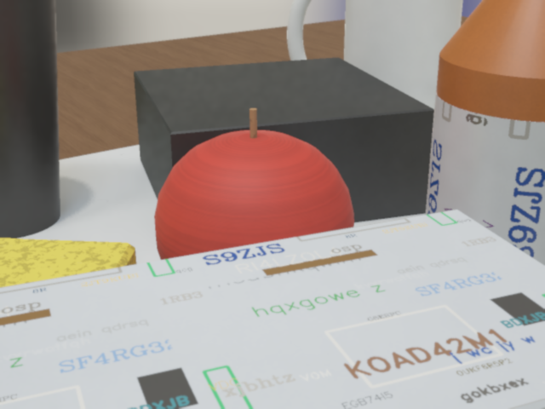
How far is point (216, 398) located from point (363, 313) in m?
0.035

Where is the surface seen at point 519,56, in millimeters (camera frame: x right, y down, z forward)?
(75, -45, 230)

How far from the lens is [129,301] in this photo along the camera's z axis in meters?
0.143

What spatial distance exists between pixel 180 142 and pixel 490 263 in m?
0.186

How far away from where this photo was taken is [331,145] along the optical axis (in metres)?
0.339

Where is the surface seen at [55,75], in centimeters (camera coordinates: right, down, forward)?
(-9.7, -5.8, 33.7)

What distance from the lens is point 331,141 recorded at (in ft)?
1.110

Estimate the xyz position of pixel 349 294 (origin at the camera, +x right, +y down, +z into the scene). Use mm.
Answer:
(15, 17, 145)

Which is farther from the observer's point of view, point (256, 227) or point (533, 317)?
point (256, 227)

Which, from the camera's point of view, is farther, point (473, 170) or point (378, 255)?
point (473, 170)

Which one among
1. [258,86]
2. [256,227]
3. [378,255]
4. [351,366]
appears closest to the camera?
[351,366]

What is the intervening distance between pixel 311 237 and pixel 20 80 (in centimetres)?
19.5

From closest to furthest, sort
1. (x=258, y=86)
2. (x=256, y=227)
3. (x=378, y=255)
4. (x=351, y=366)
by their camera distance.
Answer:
1. (x=351, y=366)
2. (x=378, y=255)
3. (x=256, y=227)
4. (x=258, y=86)

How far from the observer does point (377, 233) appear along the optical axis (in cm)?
17.0

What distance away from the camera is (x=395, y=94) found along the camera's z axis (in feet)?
1.221

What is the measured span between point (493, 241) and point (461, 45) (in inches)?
3.97

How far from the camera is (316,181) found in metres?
0.252

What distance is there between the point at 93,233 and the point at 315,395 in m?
0.250

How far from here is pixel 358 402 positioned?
0.115 meters

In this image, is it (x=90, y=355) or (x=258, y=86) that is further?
(x=258, y=86)

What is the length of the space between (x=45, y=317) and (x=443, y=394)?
0.072 m

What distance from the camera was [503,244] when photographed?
16.5cm

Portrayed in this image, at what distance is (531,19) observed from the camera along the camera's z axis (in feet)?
0.759
